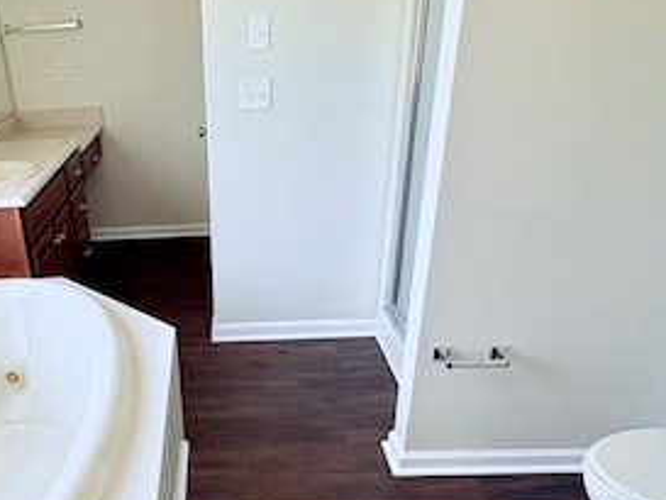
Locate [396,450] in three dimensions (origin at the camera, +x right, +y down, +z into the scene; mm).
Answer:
(184, 644, 2057)

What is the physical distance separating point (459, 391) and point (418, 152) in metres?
0.92

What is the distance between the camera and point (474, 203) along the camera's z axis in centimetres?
176

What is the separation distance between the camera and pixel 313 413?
7.58ft

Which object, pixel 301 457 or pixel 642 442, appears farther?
pixel 301 457

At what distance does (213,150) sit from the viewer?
2.45 meters

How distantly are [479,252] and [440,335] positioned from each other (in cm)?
25

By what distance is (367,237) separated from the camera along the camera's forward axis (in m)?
2.71

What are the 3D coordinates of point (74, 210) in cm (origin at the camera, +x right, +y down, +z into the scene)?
(-129, -20, 299)

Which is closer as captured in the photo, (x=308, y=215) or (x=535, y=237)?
(x=535, y=237)

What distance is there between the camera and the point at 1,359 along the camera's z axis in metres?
1.90

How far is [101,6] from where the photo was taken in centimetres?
343

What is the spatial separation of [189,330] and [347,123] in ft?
3.69

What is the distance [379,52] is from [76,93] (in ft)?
6.43

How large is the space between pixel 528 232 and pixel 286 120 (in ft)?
3.39

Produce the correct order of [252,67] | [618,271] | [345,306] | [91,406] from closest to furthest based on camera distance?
1. [91,406]
2. [618,271]
3. [252,67]
4. [345,306]

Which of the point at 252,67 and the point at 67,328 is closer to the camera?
the point at 67,328

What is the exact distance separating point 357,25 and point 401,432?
1.41 meters

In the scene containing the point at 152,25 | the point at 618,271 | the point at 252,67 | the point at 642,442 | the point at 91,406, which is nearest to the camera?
the point at 91,406

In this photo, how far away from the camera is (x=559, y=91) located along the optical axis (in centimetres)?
168

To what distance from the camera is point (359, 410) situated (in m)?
2.35

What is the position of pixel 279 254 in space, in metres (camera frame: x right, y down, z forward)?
(-0.24, 0.03, 2.67)

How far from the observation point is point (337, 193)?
262 cm
